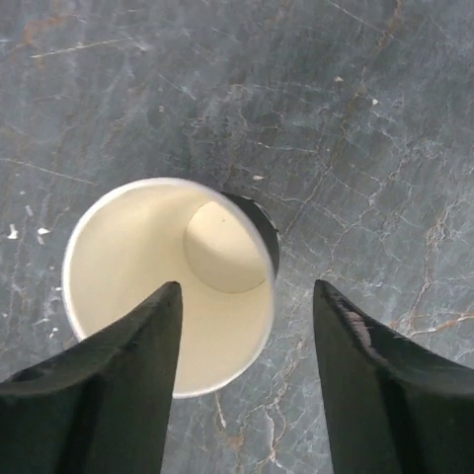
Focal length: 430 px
In this image, the depth of the cup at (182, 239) is roughly 26.4 cm.
Centering the tool tip on the cup calls for a sideways translation of 4.0 cm left.
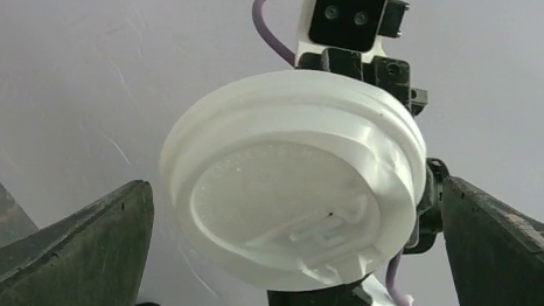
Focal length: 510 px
In this image, the depth of the white lid is roughly 16.1 cm.
Centering the tool tip on the white lid calls for a sideways translation of 0.1 cm left.
